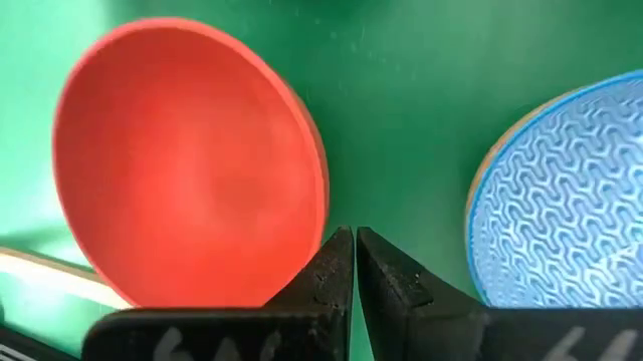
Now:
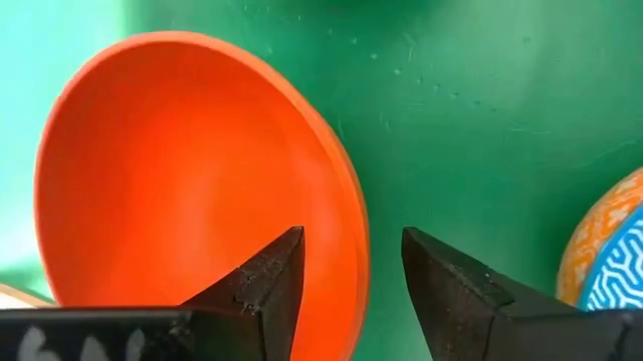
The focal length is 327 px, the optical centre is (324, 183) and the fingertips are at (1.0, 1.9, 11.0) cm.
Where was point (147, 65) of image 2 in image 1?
[147, 50]
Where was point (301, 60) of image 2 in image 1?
[272, 39]
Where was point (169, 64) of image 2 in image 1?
[164, 48]
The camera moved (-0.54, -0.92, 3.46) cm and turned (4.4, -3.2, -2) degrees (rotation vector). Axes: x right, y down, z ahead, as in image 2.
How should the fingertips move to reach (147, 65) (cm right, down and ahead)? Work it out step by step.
In image 1: (147, 50)
Lens distortion: small
Corrected for the turn = (147, 50) rotated by (-4.4, 3.2, 2) degrees = (178, 76)
Disparity in x = 178 − 147 = 31 px
Pixels from centre = 178 − 324 = -146 px
Depth = (focal length × move right − pixels from centre × move ahead) / disparity = (327 × (-0.54) − (-146) × 3.46) / 31 = (-176.58 − (-505.16)) / 31 = 328.58 / 31 = 10.6 cm
Right of the camera = (x − centre x) × depth / focal length = (147 − 324) × 10.6 / 327 = -5.7 cm
Down from the camera = (y − centre y) × depth / focal length = (65 − 183) × 10.6 / 327 = -3.8 cm
Offset = (right, down, depth) − fingertips = (-5.7, -3.8, 10.6) − (1.0, 1.9, 11.0) = (-6.7, -5.7, -0.4) cm
Between the fingers? no
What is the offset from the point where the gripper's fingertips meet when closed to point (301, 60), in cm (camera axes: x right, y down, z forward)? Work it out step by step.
In image 1: (272, 39)
Lens distortion: small
Corrected for the turn = (272, 39) rotated by (-4.4, 3.2, 2) degrees = (296, 68)
Disparity in y = 68 − 60 = 8 px, too small to triangulate
Depth by eye ≈ 16.5 cm
Right of the camera = (x − centre x) × depth / focal length = (301 − 324) × 16.5 / 327 = -1.2 cm
Down from the camera = (y − centre y) × depth / focal length = (60 − 183) × 16.5 / 327 = -6.2 cm
Offset = (right, down, depth) − fingertips = (-1.2, -6.2, 16.5) − (1.0, 1.9, 11.0) = (-2.2, -8.1, 5.5) cm
Between the fingers? no
